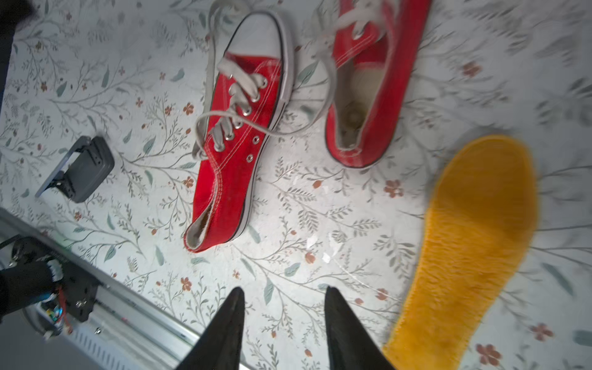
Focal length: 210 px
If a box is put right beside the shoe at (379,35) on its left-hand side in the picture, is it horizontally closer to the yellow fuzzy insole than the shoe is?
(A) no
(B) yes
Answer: A
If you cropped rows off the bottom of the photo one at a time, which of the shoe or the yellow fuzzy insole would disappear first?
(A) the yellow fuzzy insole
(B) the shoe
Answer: A
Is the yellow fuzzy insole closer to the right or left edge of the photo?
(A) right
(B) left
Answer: A
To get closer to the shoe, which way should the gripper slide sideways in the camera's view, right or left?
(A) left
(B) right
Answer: B
